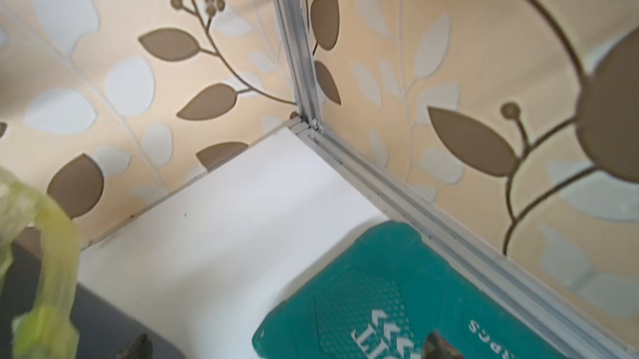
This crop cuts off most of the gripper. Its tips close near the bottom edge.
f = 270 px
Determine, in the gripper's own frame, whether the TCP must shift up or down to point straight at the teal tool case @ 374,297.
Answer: down
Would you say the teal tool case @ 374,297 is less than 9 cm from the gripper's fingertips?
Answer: no
